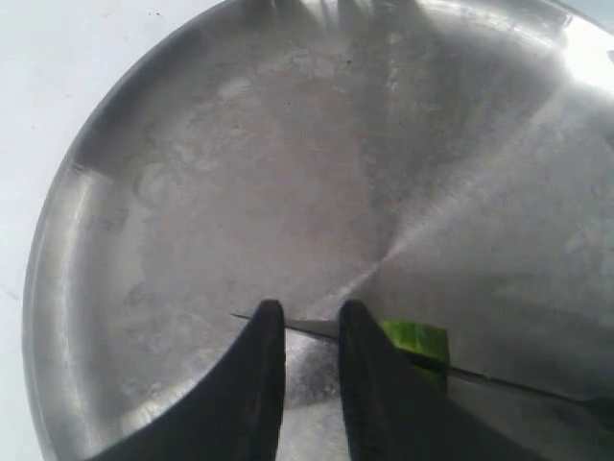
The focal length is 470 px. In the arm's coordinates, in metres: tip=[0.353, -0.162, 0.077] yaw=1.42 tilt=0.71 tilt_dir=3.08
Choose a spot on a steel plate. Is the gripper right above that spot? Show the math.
Steel plate: at (404, 156)
Spot straight below the gripper: (321, 348)
Error right in the image ≈ 0.036 m
Error up in the image ≈ 0.078 m
Image right, in the arm's axes = (cos(yaw), sin(yaw)) = (cos(1.42), sin(1.42)) = (0.150, 0.989)
Image up, in the arm's axes = (-sin(yaw), cos(yaw)) = (-0.989, 0.150)
Move = error right × image right + error up × image up = 0.036 × (0.150, 0.989) + 0.078 × (-0.989, 0.150) = (-0.072, 0.047) m
Goal = tip + move = (0.353, -0.162) + (-0.072, 0.047) = (0.281, -0.115) m
Length of the move = √((-0.072)² + 0.047²) = 0.086 m
Lined up (within 0.02 m)? 0.086 ≥ 0.02, so no
